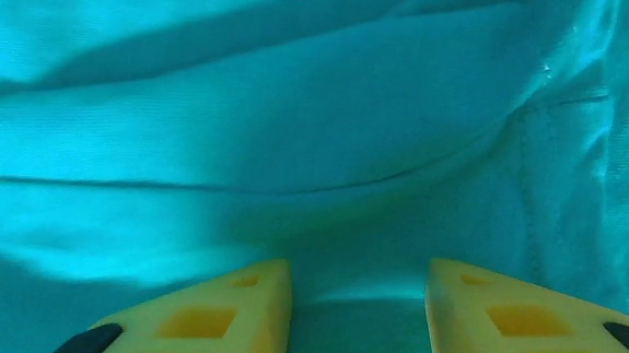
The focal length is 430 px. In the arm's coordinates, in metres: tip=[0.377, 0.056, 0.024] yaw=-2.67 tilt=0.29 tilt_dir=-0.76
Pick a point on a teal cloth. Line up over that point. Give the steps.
Teal cloth: pixel (356, 67)
Spot straight below the gripper: (361, 260)
Gap right in the picture ~ -0.001 m
Gap up in the picture ~ 0.045 m
Picture right, in the arm's axes = (cos(yaw), sin(yaw)) = (cos(-2.67), sin(-2.67)) = (-0.891, -0.454)
Picture up, in the arm's axes = (-sin(yaw), cos(yaw)) = (0.454, -0.891)
Move = gap right * picture right + gap up * picture up = -0.001 * (-0.891, -0.454) + 0.045 * (0.454, -0.891) = (0.021, -0.040) m
New position = tip + move = (0.377, 0.056) + (0.021, -0.040) = (0.398, 0.016) m
Distance to move = sqrt(0.021**2 + (-0.040)**2) = 0.045 m
Lined up before moving (within 0.02 m)? 0.045 >= 0.02, so no
